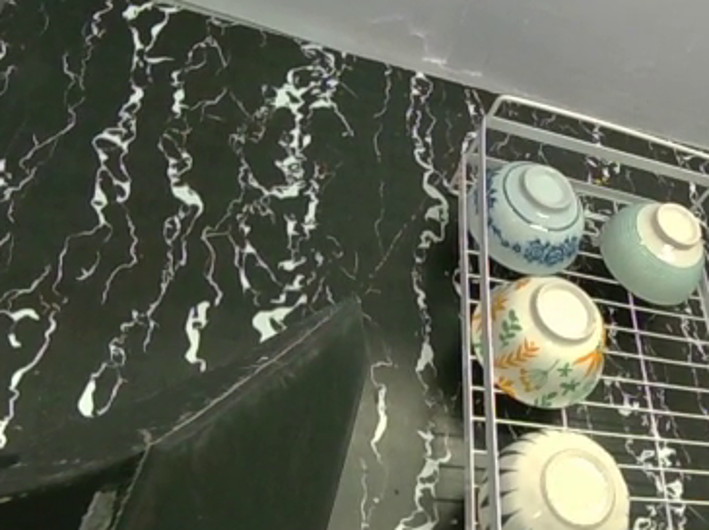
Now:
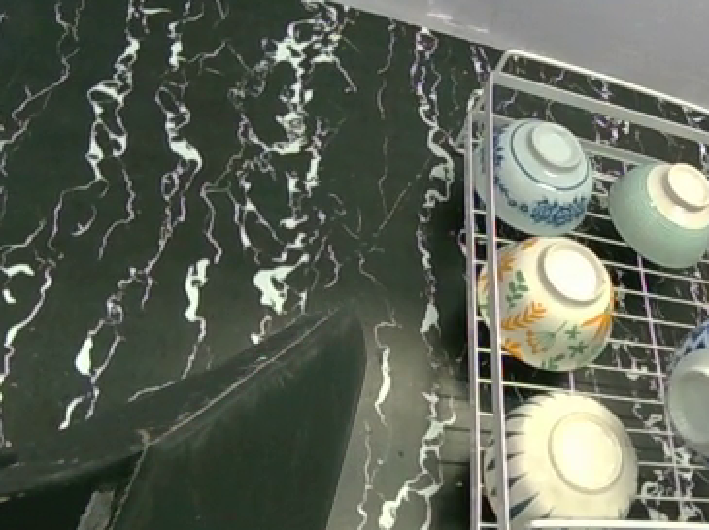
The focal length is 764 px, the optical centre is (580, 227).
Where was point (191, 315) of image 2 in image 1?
[191, 357]
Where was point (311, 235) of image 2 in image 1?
[309, 277]
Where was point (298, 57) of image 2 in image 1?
[296, 102]
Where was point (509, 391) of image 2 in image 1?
[503, 428]
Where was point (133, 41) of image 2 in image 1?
[137, 90]
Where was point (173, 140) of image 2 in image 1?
[175, 186]
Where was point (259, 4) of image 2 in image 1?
[259, 52]
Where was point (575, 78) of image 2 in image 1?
[567, 120]
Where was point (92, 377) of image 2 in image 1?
[94, 419]
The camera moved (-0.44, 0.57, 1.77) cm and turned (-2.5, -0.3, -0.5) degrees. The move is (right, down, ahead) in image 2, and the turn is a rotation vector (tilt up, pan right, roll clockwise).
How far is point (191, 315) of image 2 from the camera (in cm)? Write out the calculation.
In image 1: (191, 357)
Lens distortion: small
Without the rotation = (191, 357) rotated by (2.5, 0.3, 0.5) degrees = (197, 319)
Parallax in x = 197 - 191 = 6 px, too small to triangulate
Depth by eye ~ 54.1 cm
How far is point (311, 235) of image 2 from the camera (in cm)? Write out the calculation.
In image 1: (309, 277)
Lens distortion: small
Without the rotation = (309, 277) rotated by (2.5, 0.3, 0.5) degrees = (314, 241)
Parallax in y = 241 - 235 = 6 px, too small to triangulate
Depth by eye ~ 62.1 cm
